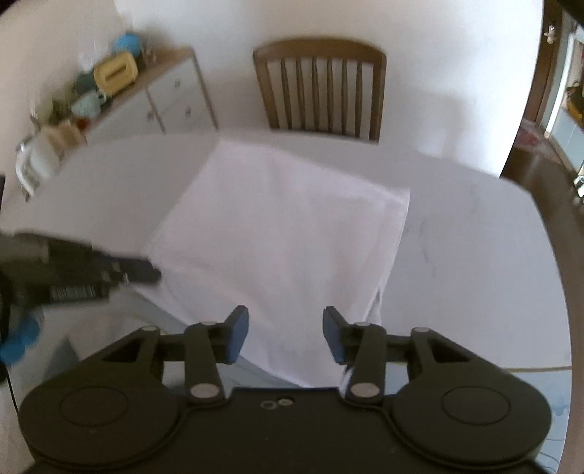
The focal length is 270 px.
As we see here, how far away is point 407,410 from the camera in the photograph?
0.048m

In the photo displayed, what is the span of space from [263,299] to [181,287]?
3.16 inches

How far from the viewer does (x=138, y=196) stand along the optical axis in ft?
1.084

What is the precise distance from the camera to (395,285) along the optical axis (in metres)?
0.210

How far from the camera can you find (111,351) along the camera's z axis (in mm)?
68

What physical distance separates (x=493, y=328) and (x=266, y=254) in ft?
0.694

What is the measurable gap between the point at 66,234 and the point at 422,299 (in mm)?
474

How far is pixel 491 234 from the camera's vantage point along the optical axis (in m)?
0.222

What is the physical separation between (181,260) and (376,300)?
0.606 ft

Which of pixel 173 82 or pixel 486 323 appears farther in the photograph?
pixel 173 82

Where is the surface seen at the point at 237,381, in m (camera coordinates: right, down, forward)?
(-0.040, 0.095, 0.181)

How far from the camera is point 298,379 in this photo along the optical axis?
0.584ft

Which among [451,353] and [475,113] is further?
[475,113]

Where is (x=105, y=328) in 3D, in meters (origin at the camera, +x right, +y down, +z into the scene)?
(-0.186, 0.077, 0.219)

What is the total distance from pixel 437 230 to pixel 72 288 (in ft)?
0.972

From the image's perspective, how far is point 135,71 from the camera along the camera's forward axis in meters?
0.657

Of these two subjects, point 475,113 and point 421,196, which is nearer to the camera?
point 421,196

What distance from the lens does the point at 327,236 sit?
0.810ft

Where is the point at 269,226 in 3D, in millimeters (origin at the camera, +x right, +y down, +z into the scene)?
(-21, -24, 263)

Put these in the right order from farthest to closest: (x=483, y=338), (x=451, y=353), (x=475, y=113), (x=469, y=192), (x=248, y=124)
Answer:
(x=248, y=124), (x=475, y=113), (x=469, y=192), (x=483, y=338), (x=451, y=353)

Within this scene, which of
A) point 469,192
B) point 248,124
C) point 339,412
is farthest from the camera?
point 248,124

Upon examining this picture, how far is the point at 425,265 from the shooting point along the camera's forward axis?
216 mm

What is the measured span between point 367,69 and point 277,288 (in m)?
0.846
